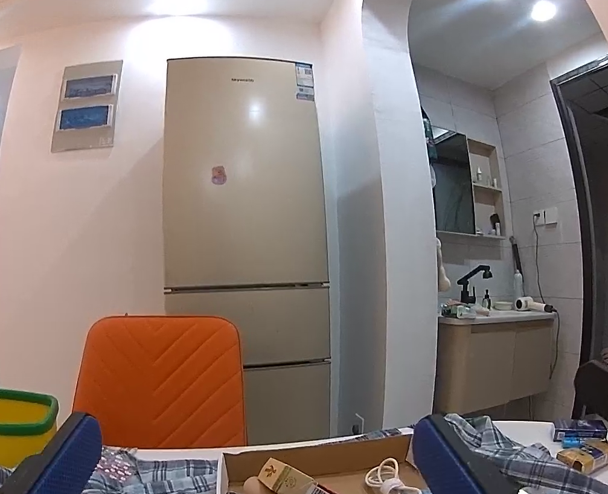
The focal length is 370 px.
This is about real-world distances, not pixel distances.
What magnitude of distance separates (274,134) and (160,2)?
1.188 m

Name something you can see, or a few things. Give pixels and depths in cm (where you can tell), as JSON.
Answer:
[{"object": "fridge", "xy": [244, 243], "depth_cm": 112.7}, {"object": "orange chair", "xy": [160, 382], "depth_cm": 63.8}, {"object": "white cable", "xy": [395, 485]}]

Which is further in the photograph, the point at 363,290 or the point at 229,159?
the point at 363,290

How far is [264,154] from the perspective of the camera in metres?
1.182

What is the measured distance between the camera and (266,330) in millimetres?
1114

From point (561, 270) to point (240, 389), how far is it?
192.9 cm

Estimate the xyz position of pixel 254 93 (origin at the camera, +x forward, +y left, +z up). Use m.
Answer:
(1.199, 0.154, 0.533)

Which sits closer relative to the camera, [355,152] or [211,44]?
[355,152]

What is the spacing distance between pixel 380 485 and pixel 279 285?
2.771 feet

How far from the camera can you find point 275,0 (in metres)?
1.668

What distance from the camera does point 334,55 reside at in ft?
5.691

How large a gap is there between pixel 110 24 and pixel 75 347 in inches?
67.37

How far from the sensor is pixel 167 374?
2.112 ft

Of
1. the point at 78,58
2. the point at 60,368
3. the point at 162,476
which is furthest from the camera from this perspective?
the point at 78,58

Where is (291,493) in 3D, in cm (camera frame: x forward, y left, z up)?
(22.6, 0.4, -17.6)

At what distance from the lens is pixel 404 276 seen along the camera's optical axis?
4.456ft

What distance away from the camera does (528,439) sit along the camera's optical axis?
1.437ft

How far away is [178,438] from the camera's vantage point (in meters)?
0.601
